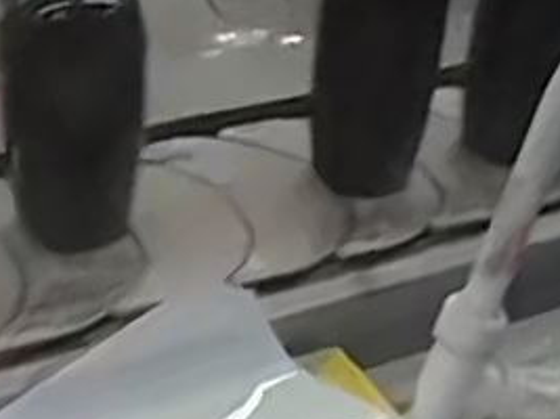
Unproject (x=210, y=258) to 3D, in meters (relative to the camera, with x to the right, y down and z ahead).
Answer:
(-0.046, 0.033, 0.815)

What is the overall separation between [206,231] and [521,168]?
11.36 inches

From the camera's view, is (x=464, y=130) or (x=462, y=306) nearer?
(x=462, y=306)

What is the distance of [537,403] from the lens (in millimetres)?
641

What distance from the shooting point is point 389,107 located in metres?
0.817

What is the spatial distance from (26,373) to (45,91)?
0.552 ft

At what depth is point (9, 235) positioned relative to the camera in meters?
0.777

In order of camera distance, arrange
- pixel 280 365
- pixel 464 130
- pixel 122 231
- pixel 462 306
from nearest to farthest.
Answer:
pixel 462 306
pixel 280 365
pixel 122 231
pixel 464 130

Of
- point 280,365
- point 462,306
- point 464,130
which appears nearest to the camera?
point 462,306

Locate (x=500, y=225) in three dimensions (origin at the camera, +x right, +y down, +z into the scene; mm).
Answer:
(110, 8, 603)

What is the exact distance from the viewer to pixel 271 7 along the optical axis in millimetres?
1123

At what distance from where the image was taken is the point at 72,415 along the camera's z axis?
2.128ft

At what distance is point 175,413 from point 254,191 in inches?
8.04

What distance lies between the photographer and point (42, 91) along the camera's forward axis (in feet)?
2.362

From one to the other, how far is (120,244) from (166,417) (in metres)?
0.143

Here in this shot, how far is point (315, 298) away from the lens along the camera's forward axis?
0.751m

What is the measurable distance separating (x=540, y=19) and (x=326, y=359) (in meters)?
0.289

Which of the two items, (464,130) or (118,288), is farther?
(464,130)

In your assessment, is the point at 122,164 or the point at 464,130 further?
the point at 464,130

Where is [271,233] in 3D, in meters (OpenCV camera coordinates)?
(-0.006, 0.016, 0.809)

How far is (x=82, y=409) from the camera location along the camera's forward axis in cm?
65.2

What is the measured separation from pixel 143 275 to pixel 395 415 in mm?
173

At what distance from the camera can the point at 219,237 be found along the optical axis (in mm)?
817
